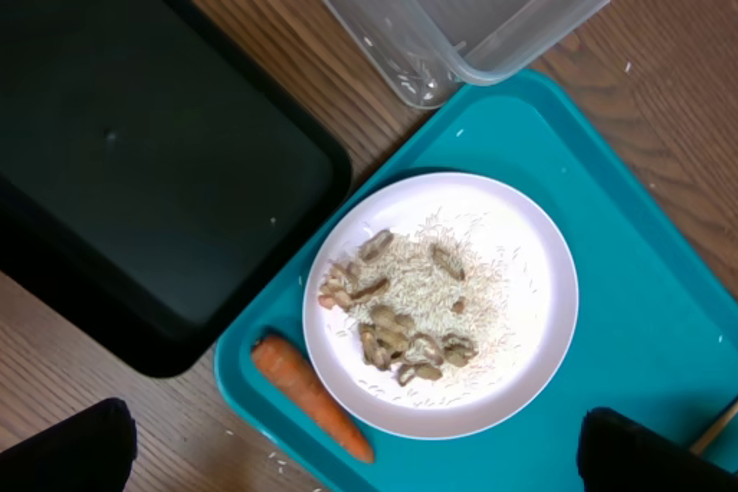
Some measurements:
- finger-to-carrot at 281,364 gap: 9 inches
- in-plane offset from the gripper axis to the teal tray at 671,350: right: 9 inches, down: 6 inches
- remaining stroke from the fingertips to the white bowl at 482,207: 9 inches
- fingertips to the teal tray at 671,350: 14 inches
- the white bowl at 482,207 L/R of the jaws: right
